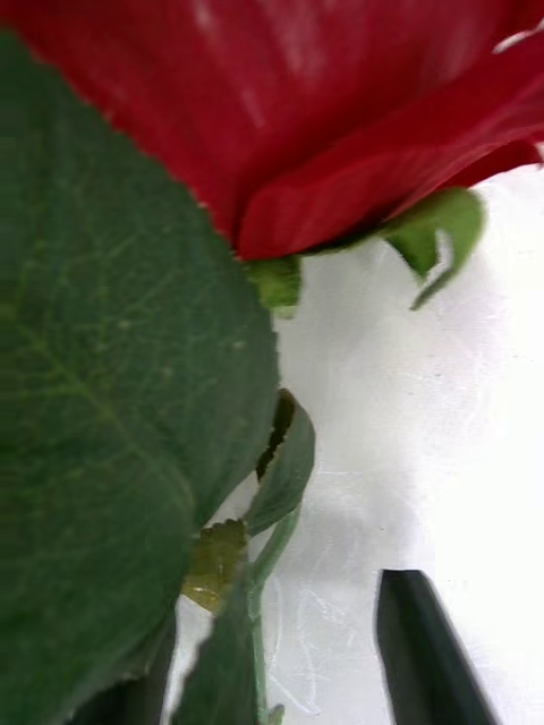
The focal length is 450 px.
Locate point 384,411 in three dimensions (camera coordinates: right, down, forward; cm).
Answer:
(2.6, 1.0, 9.7)

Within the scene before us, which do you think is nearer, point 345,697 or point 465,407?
point 465,407

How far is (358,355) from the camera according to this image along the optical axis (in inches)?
3.71

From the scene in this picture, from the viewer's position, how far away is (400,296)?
90mm

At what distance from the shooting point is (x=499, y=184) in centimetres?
8.3

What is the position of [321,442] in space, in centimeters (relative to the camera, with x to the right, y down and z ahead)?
(1.2, 1.8, 10.0)

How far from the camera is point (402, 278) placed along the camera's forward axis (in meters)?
0.089

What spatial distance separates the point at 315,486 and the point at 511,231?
2.66 inches

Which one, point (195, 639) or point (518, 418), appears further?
point (195, 639)

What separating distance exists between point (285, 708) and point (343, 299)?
0.115m

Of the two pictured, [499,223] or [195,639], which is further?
[195,639]

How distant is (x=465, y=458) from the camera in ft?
0.327

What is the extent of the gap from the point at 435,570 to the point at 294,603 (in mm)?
36

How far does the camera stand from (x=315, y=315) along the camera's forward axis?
0.092m

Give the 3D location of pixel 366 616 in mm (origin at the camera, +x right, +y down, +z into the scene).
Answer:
(26, 65, 113)

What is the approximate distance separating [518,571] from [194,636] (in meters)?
0.084

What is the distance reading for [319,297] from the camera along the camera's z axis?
0.091m

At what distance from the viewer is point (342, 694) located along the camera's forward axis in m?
0.121

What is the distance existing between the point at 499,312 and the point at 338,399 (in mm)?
37

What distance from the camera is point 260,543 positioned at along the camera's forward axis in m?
0.108
